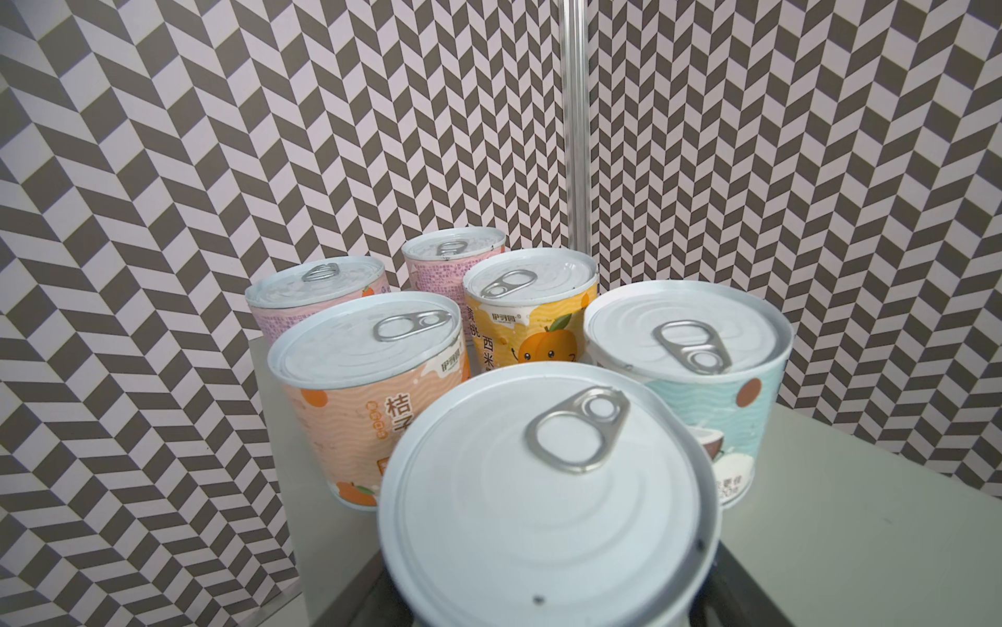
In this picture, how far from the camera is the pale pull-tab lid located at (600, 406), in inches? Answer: 3.9
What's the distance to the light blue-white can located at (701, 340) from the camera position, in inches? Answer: 5.0
